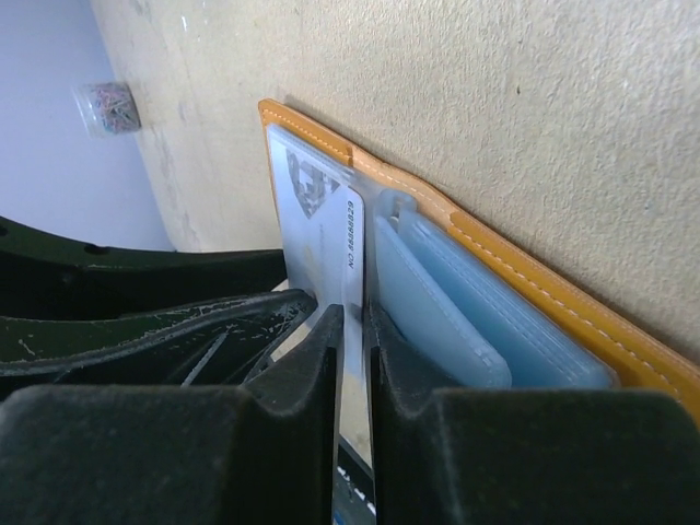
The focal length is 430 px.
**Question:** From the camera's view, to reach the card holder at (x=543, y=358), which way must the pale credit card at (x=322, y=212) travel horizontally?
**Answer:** Right

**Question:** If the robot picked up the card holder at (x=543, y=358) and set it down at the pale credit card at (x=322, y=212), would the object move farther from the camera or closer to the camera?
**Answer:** Farther

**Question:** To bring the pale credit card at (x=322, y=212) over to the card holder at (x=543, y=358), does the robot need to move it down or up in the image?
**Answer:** Down

